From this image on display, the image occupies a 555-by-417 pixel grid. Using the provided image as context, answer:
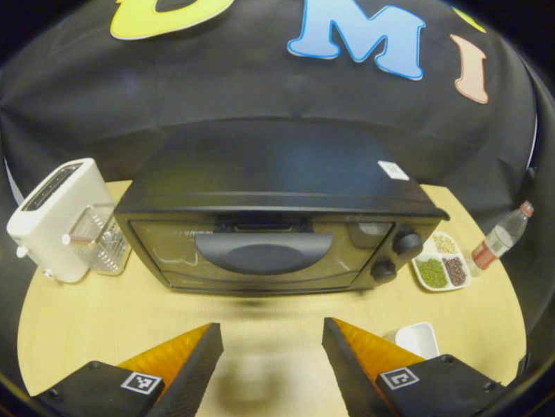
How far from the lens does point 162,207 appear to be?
0.171m

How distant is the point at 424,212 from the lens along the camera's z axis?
19.4 centimetres

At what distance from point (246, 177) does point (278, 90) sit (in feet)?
1.107

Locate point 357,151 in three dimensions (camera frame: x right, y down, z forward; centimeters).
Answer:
(11.5, -9.5, 30.0)

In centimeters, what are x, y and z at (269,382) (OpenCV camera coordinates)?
(-0.7, 24.7, 20.1)

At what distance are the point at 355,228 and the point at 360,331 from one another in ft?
0.360

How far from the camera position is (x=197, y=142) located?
0.293 metres

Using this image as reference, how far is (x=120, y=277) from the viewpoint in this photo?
0.306 metres

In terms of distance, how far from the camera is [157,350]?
0.085m

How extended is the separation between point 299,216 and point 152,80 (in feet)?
1.554

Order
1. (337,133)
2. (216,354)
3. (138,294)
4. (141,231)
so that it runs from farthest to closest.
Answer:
1. (337,133)
2. (138,294)
3. (141,231)
4. (216,354)

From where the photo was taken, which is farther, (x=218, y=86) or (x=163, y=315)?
(x=218, y=86)

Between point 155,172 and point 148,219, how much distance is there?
72 mm

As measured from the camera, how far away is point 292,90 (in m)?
0.428

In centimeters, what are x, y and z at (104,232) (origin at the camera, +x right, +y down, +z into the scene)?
(-27.0, 3.6, 27.3)

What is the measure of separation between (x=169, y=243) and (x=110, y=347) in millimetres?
238

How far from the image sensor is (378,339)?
9.9cm

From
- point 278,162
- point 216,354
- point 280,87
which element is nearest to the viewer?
point 216,354

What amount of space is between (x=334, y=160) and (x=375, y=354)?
23.4cm

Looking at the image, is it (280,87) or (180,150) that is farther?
(280,87)

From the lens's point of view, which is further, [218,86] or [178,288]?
[218,86]

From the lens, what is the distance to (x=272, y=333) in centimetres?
26.4

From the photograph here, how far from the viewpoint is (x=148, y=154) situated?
1.612 ft
